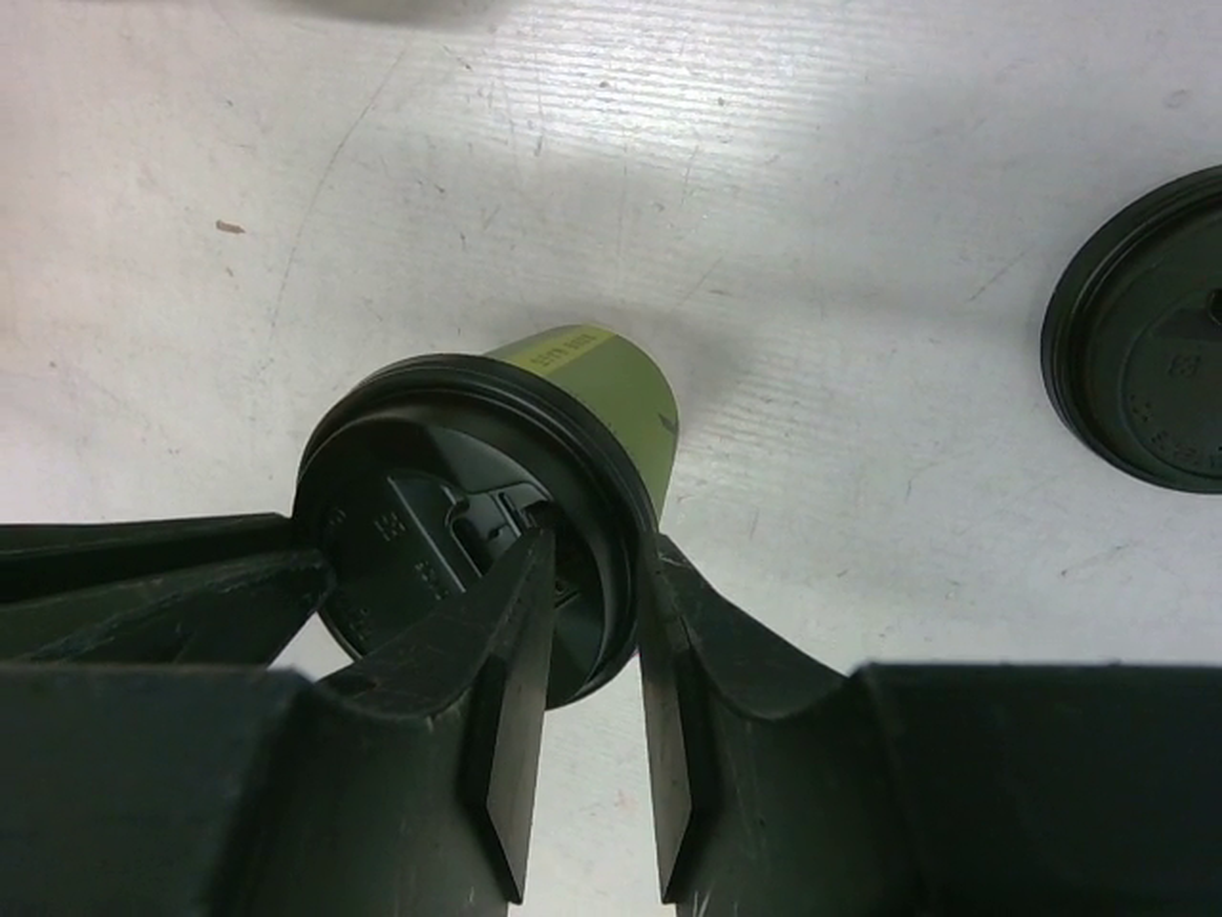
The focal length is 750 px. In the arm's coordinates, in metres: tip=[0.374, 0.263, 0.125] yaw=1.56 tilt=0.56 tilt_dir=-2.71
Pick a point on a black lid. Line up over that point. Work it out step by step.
Black lid: at (1135, 310)
Where the gripper would land: (595, 544)
Error right in the image ≈ 0.122 m
Error up in the image ≈ 0.036 m
Image right, in the arm's axes = (cos(yaw), sin(yaw)) = (cos(1.56), sin(1.56)) = (0.011, 1.000)
Image up, in the arm's axes = (-sin(yaw), cos(yaw)) = (-1.000, 0.011)
Move = error right × image right + error up × image up = 0.122 × (0.011, 1.000) + 0.036 × (-1.000, 0.011) = (-0.035, 0.122) m
Goal = tip + move = (0.374, 0.263) + (-0.035, 0.122) = (0.339, 0.385) m
Length of the move = √((-0.035)² + 0.122²) = 0.127 m
Lined up to begin with (within 0.02 m)? 0.127 ≥ 0.02, so no
